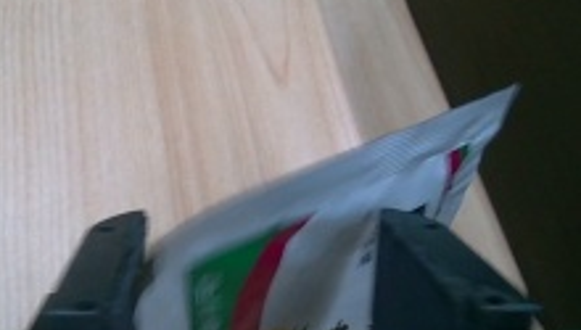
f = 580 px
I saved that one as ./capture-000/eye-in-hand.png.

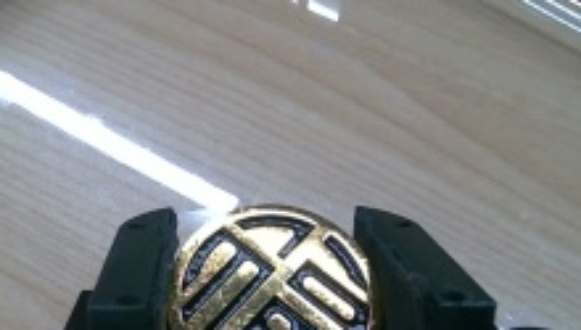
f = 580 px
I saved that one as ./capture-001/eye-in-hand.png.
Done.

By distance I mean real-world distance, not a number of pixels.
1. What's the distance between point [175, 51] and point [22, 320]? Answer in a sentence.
It's about 0.081 m.
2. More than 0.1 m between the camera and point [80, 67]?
yep
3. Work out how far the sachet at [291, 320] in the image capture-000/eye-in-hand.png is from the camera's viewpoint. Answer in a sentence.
The camera is 0.106 m from the sachet at [291, 320] in the image capture-000/eye-in-hand.png.
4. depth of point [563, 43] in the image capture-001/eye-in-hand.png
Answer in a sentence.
It's 0.173 m away.
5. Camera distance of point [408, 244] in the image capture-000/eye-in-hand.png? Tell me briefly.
Around 0.086 m.
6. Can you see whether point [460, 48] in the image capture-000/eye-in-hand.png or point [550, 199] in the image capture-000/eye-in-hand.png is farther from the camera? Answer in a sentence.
Point [460, 48] in the image capture-000/eye-in-hand.png is more distant.
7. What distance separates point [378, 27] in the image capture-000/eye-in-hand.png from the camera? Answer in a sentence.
It's 0.219 m away.
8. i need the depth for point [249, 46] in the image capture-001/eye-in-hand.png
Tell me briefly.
Around 0.160 m.
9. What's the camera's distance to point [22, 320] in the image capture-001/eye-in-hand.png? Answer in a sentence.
I'd estimate 0.109 m.
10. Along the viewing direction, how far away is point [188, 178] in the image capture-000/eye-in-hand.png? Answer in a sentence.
Its depth is about 0.171 m.
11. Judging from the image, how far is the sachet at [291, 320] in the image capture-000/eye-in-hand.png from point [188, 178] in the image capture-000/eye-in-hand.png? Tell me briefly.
Around 0.077 m, point to point.
